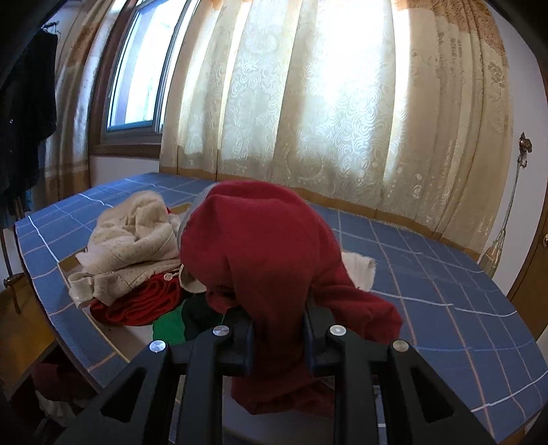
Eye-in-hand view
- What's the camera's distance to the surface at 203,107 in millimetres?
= 525
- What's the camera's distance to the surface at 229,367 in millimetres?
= 63
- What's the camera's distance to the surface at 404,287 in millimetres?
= 270
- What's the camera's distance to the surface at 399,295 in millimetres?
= 252
